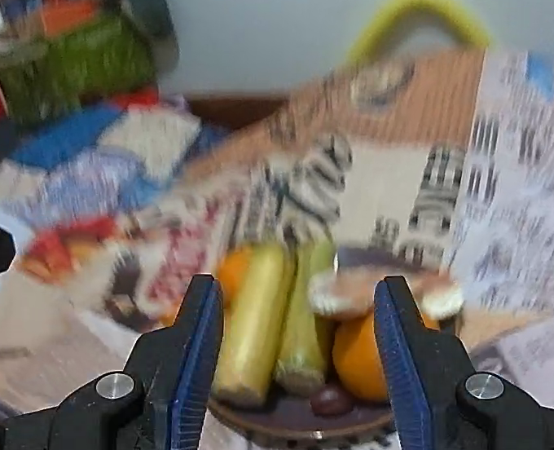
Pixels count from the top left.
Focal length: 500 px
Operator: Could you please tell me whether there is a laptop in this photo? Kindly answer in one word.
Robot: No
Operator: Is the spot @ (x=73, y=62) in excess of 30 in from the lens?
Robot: yes
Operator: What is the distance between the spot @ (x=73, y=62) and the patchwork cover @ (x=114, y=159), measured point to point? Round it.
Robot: 26 in
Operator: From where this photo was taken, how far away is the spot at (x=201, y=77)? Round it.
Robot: 71 in
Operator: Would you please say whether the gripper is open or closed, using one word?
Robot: Open
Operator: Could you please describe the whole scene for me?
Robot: A dark, round plate holds two long yellow-green items, rounded orange items and a pale brownish piece, all looking like produce or food. It rests on a colourful patterned covering with patches of print and lettering, and two dark gripper fingers reach in from the bottom. Behind it are a pale background, a yellow curved shape and a green object at the upper left, all rather blurry.
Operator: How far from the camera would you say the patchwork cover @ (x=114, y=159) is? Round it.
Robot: 40 in
